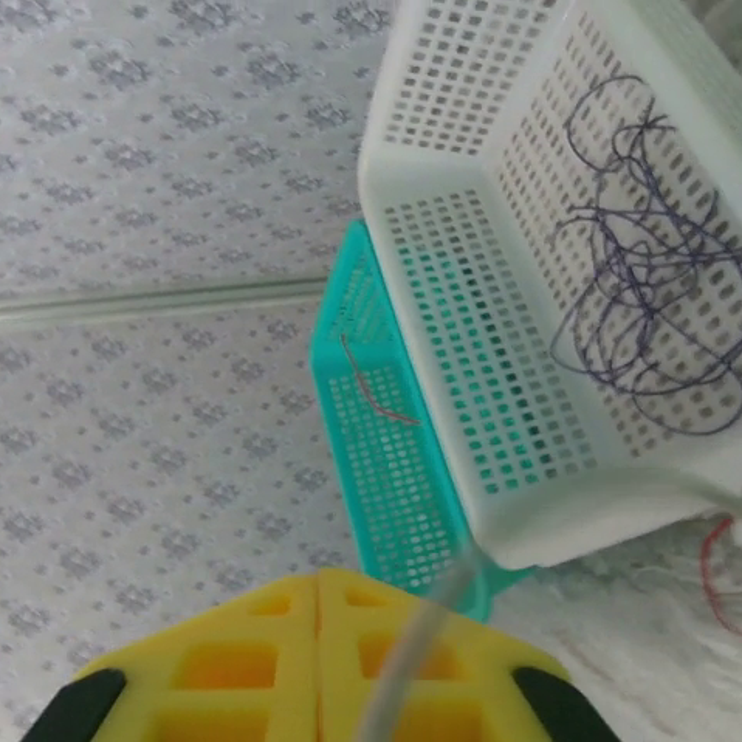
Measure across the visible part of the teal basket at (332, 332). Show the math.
Actual span ≈ 33.1 cm
Edge pixels: (326, 288), (429, 587)
Apparent span = √((429 − 326)² + (587 − 288)²) = 316 px
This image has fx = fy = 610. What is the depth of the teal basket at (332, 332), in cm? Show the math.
Distance = focal length × actual span / apparent span = 610 × 33.1 / 316 = 63.9 cm
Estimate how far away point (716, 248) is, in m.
0.312
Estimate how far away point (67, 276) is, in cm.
81.5
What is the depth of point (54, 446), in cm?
82.1
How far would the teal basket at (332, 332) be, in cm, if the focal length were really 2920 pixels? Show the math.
Distance = focal length × actual span / apparent span = 2920 × 33.1 / 316 = 305.9 cm
